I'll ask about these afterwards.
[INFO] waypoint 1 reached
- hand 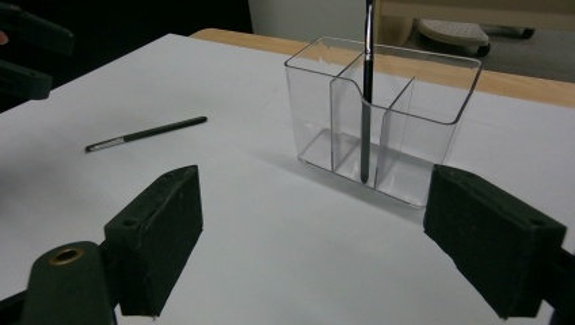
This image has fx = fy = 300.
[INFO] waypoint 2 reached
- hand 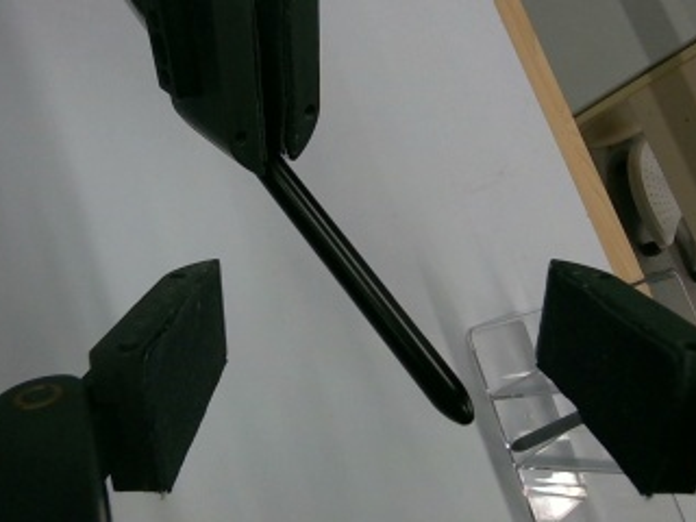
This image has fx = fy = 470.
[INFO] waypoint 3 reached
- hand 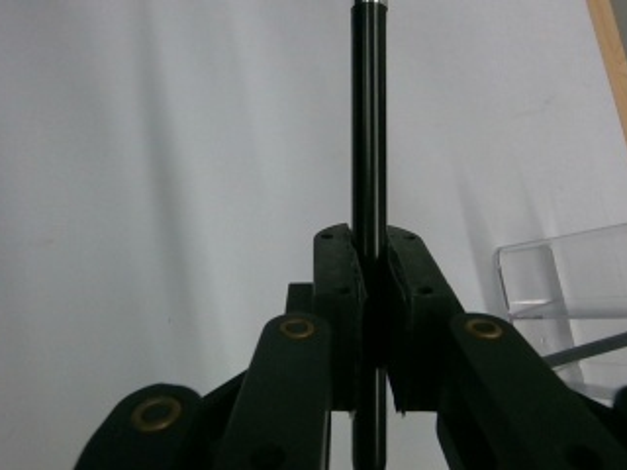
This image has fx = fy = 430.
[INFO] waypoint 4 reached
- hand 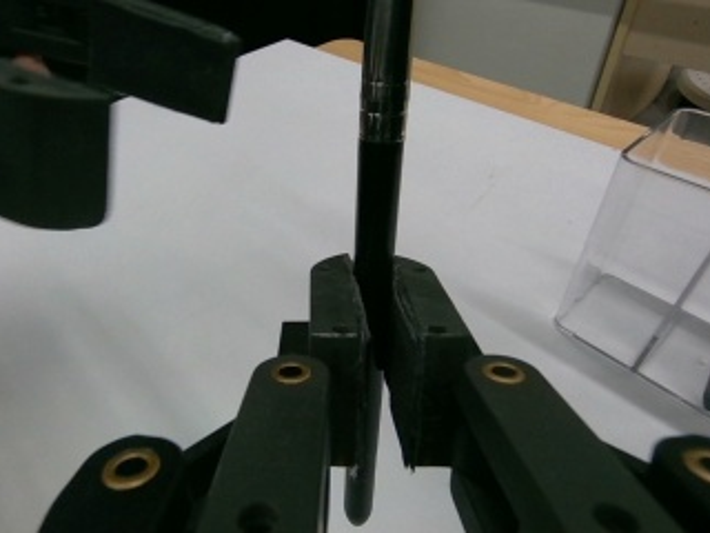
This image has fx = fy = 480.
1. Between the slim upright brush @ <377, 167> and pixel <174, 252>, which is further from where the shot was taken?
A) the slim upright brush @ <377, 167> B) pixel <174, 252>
B)
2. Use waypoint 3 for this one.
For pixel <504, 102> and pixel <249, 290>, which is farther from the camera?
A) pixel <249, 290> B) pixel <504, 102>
B)
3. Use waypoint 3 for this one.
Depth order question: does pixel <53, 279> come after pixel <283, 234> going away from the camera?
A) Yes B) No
B)
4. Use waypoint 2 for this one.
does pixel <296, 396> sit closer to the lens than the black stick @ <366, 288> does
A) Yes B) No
B)
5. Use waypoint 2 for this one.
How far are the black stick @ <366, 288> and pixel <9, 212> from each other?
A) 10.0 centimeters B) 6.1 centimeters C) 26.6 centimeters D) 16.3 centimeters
D)
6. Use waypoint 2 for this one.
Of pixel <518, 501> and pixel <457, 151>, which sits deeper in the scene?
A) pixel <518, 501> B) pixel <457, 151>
B)
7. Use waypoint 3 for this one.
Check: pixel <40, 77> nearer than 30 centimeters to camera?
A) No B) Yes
B)
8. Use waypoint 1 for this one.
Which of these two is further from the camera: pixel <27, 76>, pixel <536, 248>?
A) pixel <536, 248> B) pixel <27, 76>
B)
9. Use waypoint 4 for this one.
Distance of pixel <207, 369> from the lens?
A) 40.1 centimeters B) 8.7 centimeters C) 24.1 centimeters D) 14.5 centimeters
C)
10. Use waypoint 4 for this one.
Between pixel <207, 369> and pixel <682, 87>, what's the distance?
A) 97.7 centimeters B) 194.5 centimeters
B)
